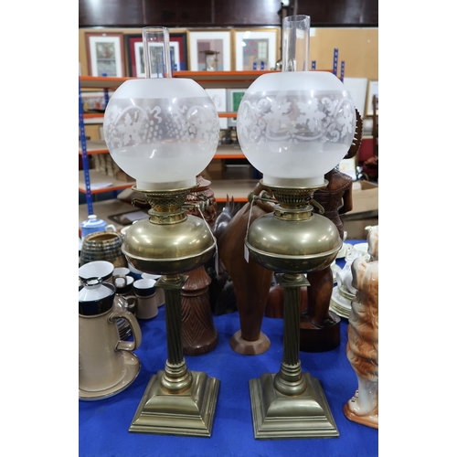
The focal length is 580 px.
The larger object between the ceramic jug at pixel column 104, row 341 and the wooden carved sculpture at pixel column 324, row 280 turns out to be the wooden carved sculpture.
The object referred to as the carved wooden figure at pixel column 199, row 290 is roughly 13.7 inches long.
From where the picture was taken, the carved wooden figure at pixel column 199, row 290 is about 45.0 inches away.
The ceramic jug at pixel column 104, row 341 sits 40.7 inches from the camera.
